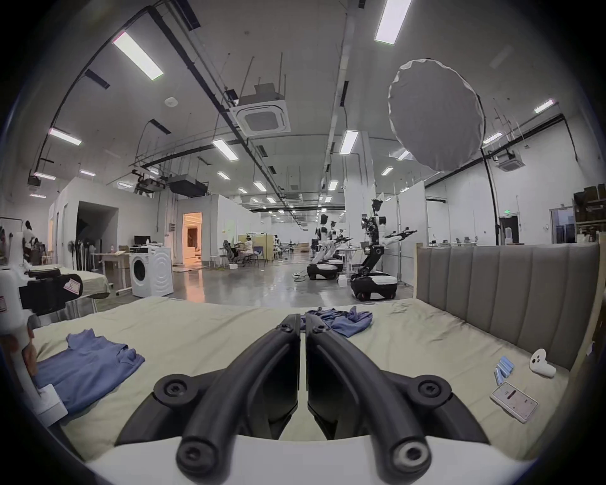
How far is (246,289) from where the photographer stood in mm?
3497

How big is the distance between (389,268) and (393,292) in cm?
161.1

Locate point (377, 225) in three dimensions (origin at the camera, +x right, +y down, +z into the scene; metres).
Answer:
(1.086, -0.252, 2.468)

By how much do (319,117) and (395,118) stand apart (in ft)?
17.616

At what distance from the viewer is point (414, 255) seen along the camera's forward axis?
1.088 m

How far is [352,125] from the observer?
18.571 ft

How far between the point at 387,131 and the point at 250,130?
17.961 ft

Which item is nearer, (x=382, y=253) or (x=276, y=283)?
(x=382, y=253)

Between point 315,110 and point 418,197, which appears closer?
point 418,197

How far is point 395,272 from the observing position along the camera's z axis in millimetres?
3495

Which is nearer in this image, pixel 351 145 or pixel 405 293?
pixel 405 293

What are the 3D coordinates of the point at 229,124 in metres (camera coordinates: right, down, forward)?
(-1.701, -2.763, 3.386)

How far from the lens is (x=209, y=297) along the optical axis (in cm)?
279.8

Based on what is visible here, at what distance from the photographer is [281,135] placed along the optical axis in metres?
6.359

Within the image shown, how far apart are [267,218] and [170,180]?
15.233 feet

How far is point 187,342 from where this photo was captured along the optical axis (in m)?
0.548

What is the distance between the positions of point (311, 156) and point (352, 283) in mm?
6993

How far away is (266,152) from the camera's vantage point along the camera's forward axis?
7466 millimetres

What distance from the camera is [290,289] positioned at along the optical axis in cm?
353.4

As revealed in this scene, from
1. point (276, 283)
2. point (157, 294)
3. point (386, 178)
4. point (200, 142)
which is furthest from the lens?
point (386, 178)

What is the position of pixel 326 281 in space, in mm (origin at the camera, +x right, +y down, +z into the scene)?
(543, 894, 4081)

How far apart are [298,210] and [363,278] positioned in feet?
19.937

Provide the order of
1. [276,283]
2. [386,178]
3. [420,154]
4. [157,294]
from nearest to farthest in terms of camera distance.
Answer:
[420,154] → [157,294] → [276,283] → [386,178]
